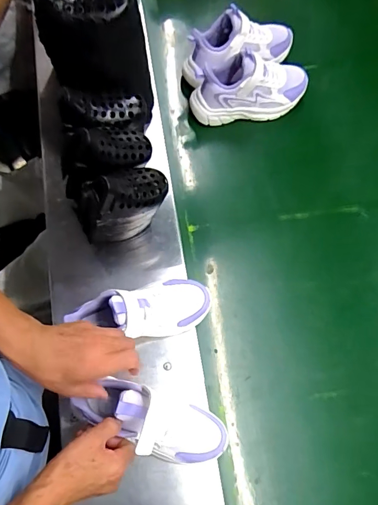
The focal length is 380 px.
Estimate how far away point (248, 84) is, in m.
0.684
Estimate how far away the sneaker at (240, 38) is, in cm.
75.6
